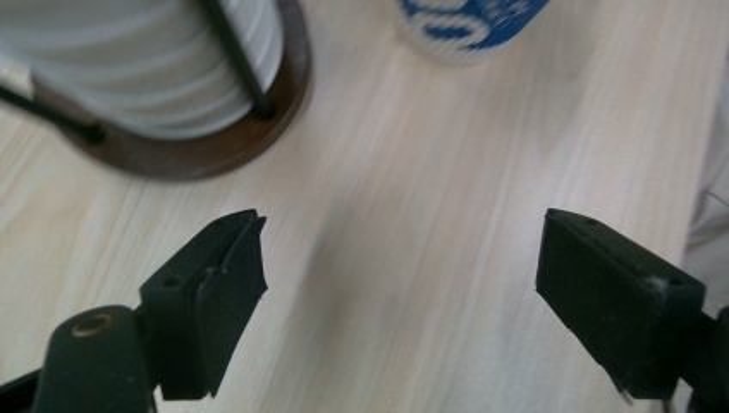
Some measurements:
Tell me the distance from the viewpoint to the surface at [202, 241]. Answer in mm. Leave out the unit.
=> 77
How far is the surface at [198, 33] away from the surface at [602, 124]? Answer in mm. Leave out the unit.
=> 168
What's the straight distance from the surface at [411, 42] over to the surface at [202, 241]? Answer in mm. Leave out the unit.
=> 129
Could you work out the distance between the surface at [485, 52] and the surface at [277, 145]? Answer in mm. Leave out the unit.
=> 95
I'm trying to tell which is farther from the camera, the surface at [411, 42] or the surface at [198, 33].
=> surface at [411, 42]
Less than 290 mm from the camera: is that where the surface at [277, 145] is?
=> Yes.
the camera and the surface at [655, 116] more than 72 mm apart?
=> Yes.
